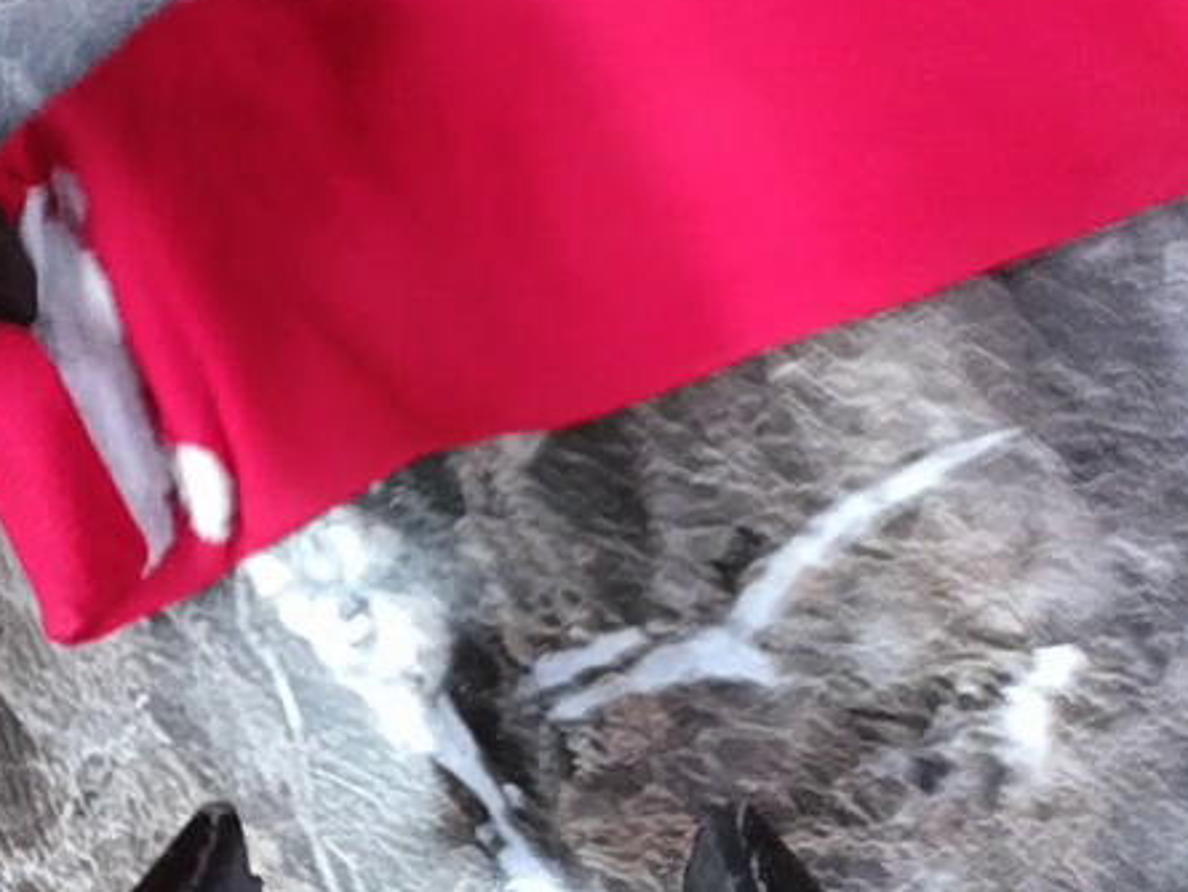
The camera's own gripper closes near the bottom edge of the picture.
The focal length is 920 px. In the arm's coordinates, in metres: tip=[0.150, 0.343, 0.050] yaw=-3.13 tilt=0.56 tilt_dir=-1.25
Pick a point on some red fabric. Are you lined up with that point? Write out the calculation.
Red fabric: pixel (481, 164)
Going straight down, the gripper lands at: (540, 740)
Gap right in the image ≈ -0.006 m
Gap up in the image ≈ 0.074 m
Image right, in the arm's axes = (cos(yaw), sin(yaw)) = (cos(-3.13), sin(-3.13)) = (-1.000, -0.012)
Image up, in the arm's axes = (-sin(yaw), cos(yaw)) = (0.012, -1.000)
Move = gap right · image right + gap up · image up = -0.006 · (-1.000, -0.012) + 0.074 · (0.012, -1.000) = (0.007, -0.074) m
New position = tip + move = (0.150, 0.343) + (0.007, -0.074) = (0.157, 0.269) m
Length of the move = √(0.007² + (-0.074)²) = 0.074 m
Lined up (within 0.02 m)? 0.074 ≥ 0.02, so no
